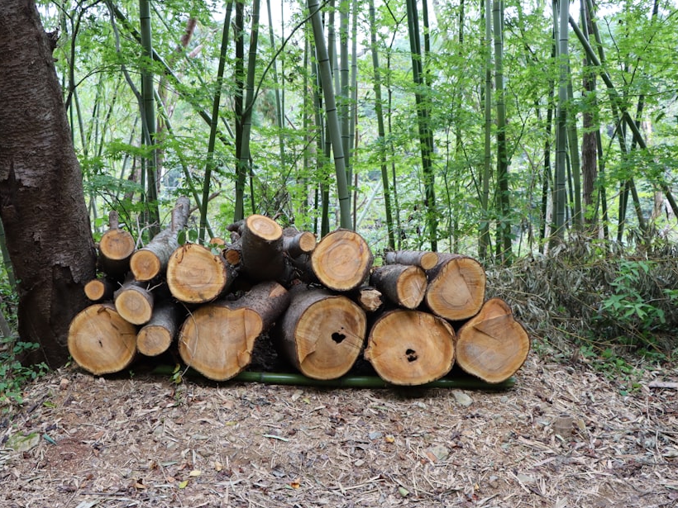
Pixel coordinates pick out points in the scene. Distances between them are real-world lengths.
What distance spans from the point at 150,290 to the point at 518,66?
3669 mm

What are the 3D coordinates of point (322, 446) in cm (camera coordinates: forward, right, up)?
(219, -6, -76)

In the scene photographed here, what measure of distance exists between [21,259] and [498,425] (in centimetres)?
228

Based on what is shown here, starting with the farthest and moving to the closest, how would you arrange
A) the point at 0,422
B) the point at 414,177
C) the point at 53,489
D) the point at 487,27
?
the point at 414,177 → the point at 487,27 → the point at 0,422 → the point at 53,489

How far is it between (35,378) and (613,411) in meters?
2.71

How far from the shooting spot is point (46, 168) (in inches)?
98.1

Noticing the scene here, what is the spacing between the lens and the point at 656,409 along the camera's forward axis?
8.93ft

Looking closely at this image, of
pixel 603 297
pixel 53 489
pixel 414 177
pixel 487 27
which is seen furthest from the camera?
pixel 414 177

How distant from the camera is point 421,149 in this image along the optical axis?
4710 mm

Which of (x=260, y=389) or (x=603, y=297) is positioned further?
(x=603, y=297)

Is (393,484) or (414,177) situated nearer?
(393,484)

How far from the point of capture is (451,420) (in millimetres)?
2415

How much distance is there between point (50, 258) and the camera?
2.53 meters

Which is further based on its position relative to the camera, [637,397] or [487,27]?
[487,27]

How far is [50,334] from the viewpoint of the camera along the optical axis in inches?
102

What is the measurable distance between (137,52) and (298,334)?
229 cm

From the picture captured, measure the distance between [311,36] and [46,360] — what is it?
10.8ft

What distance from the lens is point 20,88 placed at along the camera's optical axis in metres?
2.41

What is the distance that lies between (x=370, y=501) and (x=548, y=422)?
97 cm

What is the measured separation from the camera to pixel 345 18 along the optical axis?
4.59 meters

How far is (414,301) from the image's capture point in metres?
2.57

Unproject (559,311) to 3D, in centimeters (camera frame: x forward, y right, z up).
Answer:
(356, 139, -37)

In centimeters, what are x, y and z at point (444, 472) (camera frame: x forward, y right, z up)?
(212, 40, -83)
